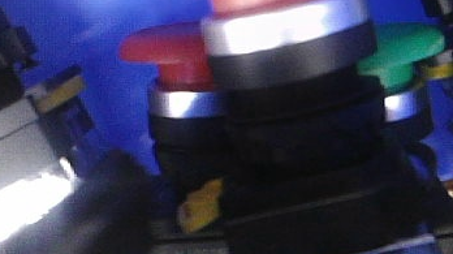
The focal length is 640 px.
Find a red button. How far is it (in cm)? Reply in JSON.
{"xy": [173, 47], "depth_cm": 12.3}
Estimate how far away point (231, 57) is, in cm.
10.1
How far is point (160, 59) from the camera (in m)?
0.124
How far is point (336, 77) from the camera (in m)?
0.103
